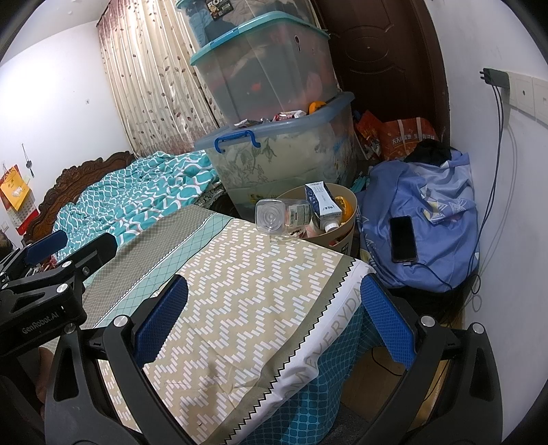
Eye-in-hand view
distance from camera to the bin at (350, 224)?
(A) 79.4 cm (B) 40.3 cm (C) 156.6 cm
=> B
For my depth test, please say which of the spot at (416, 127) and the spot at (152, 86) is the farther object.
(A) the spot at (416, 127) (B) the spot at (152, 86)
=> B
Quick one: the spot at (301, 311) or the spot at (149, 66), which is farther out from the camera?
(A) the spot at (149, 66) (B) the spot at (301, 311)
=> A
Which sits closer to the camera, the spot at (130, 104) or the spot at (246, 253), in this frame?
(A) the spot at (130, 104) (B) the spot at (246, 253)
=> B
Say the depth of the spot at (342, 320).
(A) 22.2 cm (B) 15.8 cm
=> A
